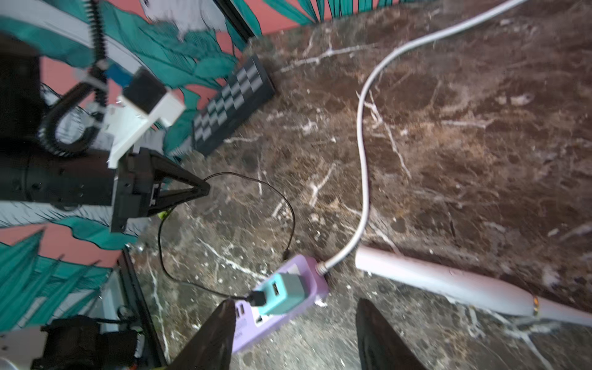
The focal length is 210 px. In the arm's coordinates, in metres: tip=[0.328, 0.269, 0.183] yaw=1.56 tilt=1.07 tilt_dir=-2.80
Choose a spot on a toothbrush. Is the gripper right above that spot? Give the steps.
Toothbrush: at (449, 281)
Where the gripper would land: (378, 312)
Error right in the picture ≈ 0.069 m
Error up in the picture ≈ 0.022 m
Picture right, in the arm's axes = (cos(yaw), sin(yaw)) = (cos(1.56), sin(1.56)) = (0.011, 1.000)
Picture up, in the arm's axes = (-sin(yaw), cos(yaw)) = (-1.000, 0.011)
Move = error right × picture right + error up × picture up = 0.069 × (0.011, 1.000) + 0.022 × (-1.000, 0.011) = (-0.021, 0.069) m
Goal = tip + move = (0.328, 0.269) + (-0.021, 0.069) = (0.307, 0.338) m
Distance to move = √((-0.021)² + 0.069²) = 0.072 m
Lined up (within 0.02 m)? 0.072 ≥ 0.02, so no
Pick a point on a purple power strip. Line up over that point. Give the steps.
Purple power strip: at (301, 270)
Where the gripper would land: (378, 312)
Error right in the picture ≈ -0.074 m
Error up in the picture ≈ 0.040 m
Picture right, in the arm's axes = (cos(yaw), sin(yaw)) = (cos(1.56), sin(1.56)) = (0.011, 1.000)
Picture up, in the arm's axes = (-sin(yaw), cos(yaw)) = (-1.000, 0.011)
Move = error right × picture right + error up × picture up = -0.074 × (0.011, 1.000) + 0.040 × (-1.000, 0.011) = (-0.041, -0.074) m
Goal = tip + move = (0.328, 0.269) + (-0.041, -0.074) = (0.287, 0.195) m
Distance to move = √((-0.041)² + (-0.074)²) = 0.085 m
Lined up already (within 0.02 m)? 0.085 ≥ 0.02, so no
